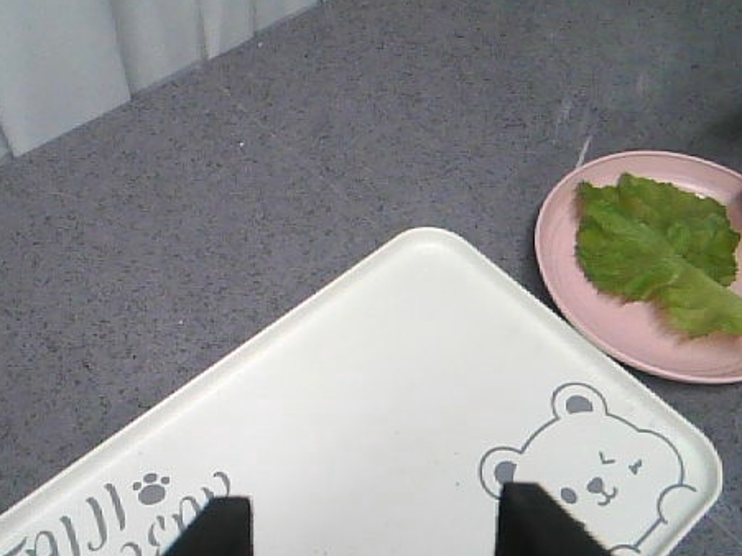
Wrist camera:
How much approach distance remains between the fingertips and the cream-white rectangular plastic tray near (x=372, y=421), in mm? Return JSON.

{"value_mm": 348}

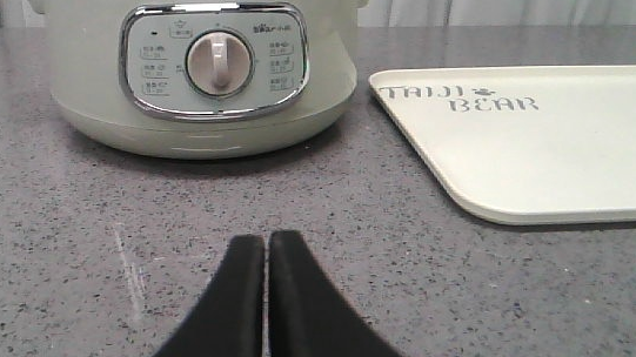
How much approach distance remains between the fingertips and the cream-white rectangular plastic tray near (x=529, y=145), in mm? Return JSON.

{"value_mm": 296}

